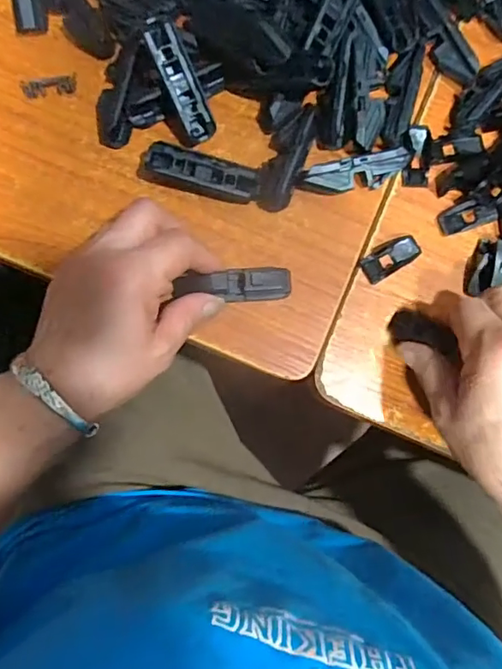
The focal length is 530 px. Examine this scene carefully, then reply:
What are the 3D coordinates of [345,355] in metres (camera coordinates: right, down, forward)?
(0.063, 0.014, 0.352)

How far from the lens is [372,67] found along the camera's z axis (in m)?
0.35

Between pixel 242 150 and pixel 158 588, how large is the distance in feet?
0.91

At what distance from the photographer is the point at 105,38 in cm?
36.2

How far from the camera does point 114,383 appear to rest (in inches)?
10.85

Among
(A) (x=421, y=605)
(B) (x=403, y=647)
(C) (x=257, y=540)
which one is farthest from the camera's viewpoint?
(C) (x=257, y=540)

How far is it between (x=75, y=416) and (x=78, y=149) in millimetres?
189

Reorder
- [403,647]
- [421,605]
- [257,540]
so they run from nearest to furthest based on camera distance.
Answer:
[403,647]
[421,605]
[257,540]

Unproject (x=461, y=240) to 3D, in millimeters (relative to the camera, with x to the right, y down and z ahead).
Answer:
(147, -66, 371)

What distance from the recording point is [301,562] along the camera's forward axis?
0.30 meters

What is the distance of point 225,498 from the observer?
416 millimetres

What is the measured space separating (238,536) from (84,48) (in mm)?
343

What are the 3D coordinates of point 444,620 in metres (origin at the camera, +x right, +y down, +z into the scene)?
(0.097, 0.144, 0.262)

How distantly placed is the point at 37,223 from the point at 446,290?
28.0 cm

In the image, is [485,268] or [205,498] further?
[205,498]

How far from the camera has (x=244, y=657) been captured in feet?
0.67

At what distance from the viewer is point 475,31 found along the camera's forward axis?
1.290ft

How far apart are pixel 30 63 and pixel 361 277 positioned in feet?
0.88

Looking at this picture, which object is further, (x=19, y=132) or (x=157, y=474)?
(x=157, y=474)

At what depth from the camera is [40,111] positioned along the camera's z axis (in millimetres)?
358

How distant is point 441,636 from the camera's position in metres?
0.25

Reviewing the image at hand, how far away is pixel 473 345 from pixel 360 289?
0.310 feet

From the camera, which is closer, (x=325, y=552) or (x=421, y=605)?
(x=421, y=605)
